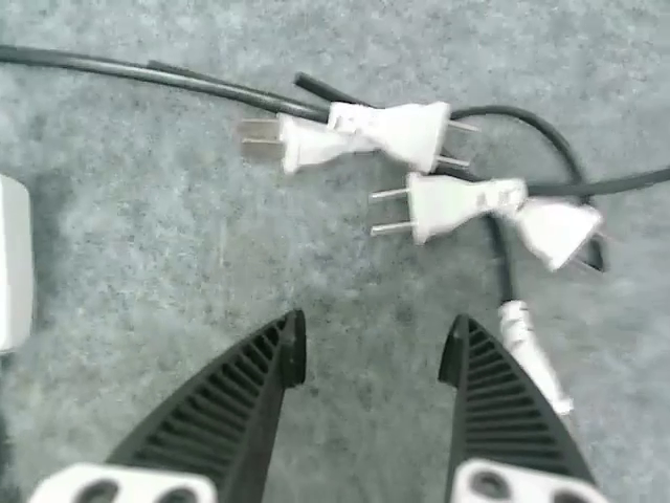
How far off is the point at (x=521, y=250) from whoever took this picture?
7.0 inches
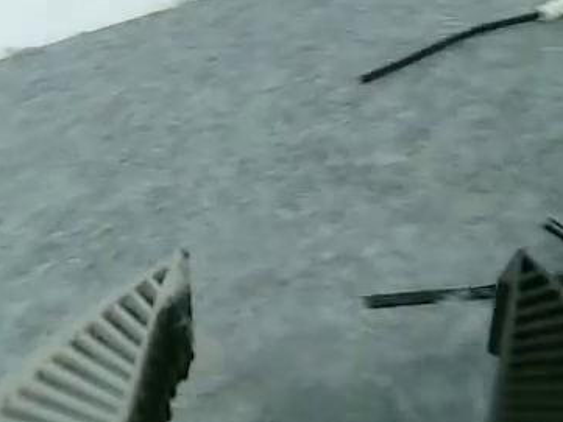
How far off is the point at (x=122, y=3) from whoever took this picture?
17.3 inches
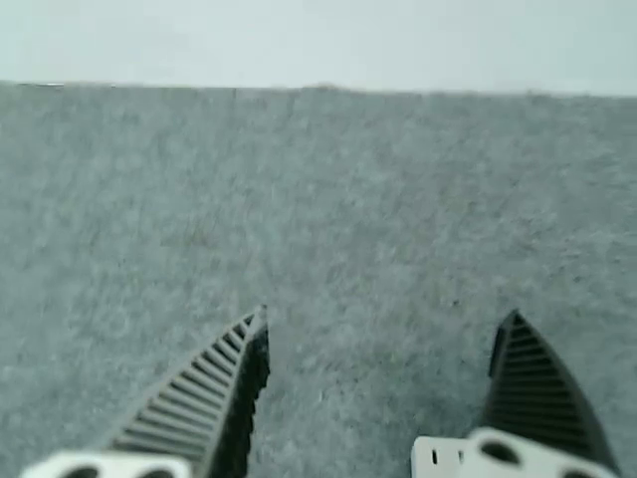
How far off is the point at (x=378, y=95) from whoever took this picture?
15.4 inches
